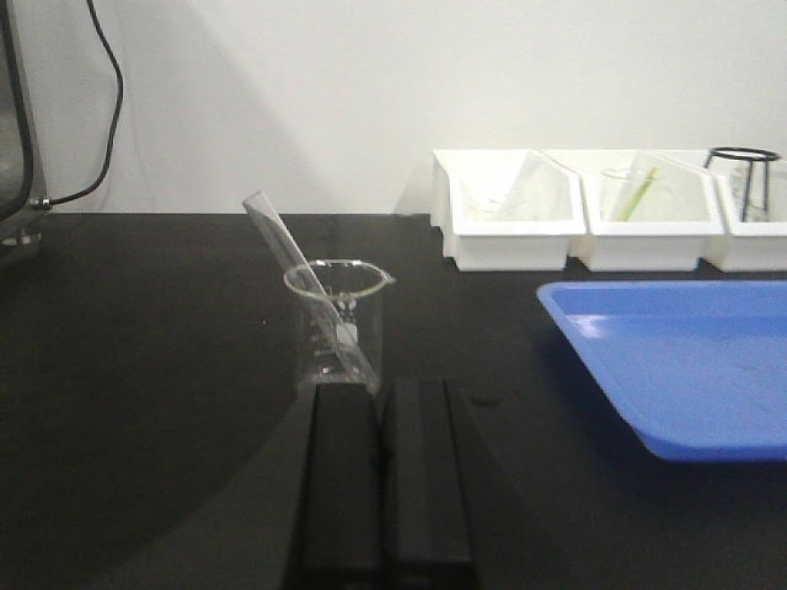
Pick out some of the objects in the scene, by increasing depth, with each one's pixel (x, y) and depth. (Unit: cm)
1. clear glass beaker: [340, 302], 44.4 cm
2. blue tray: [697, 370], 51.5 cm
3. white plastic bin: [672, 229], 70.1 cm
4. white plastic bin: [745, 246], 72.5 cm
5. clear glass beaker: [630, 194], 78.0 cm
6. white plastic bin: [493, 209], 90.3 cm

